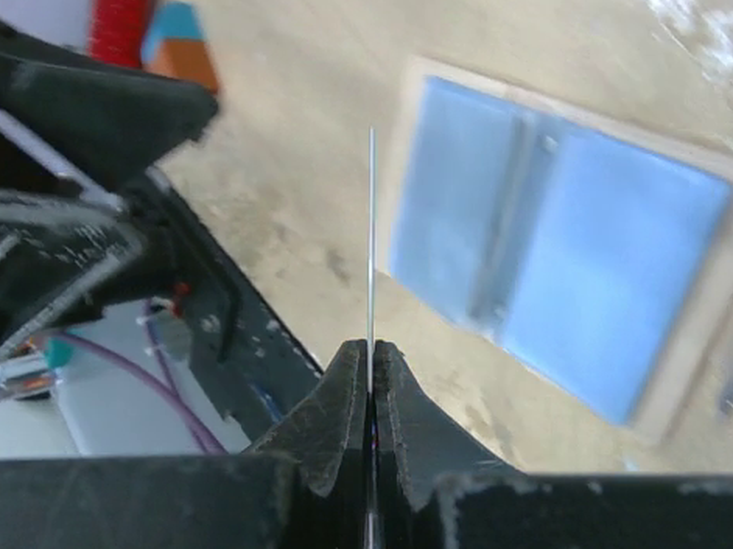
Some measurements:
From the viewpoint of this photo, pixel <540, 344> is 23.8 cm away.
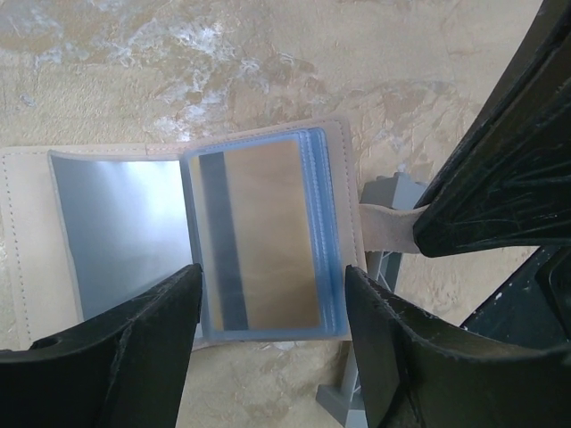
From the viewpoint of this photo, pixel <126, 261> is 15.7 cm away.
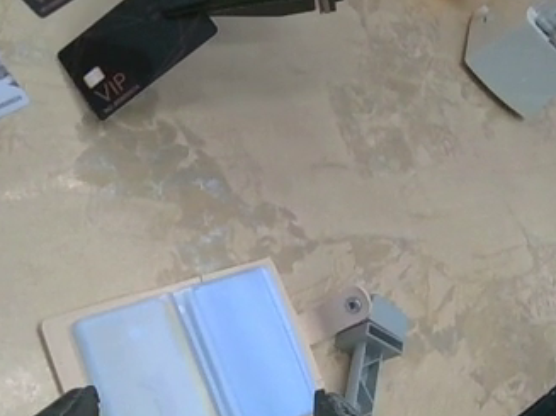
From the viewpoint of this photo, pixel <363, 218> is 49.9 cm away.
